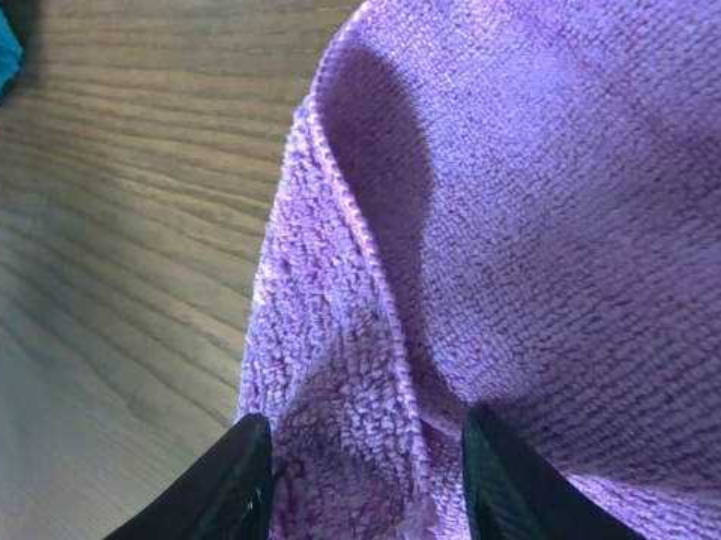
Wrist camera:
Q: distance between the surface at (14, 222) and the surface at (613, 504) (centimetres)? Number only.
26.8

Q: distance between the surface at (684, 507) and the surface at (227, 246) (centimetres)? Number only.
13.7

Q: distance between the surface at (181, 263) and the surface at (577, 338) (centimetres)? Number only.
13.5

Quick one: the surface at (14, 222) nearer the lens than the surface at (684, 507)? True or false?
False.

